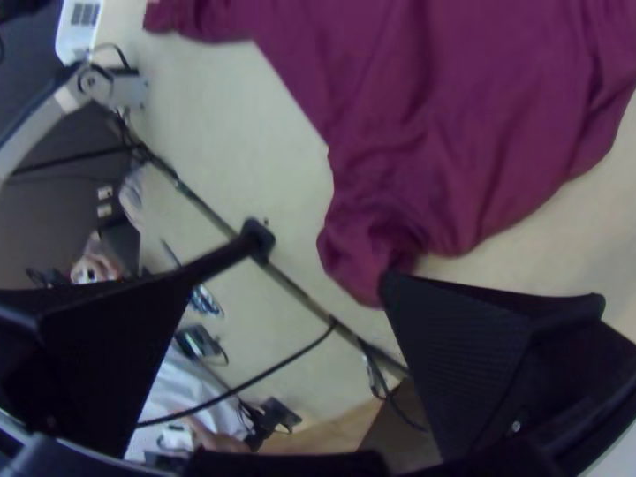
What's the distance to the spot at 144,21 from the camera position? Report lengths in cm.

33.0 cm

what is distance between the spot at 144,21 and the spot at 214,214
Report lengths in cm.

34.1 cm

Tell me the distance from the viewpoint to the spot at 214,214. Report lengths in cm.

39.7 cm

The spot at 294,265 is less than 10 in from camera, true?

no

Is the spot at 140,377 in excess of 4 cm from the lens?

yes

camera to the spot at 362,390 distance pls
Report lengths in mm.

381 mm

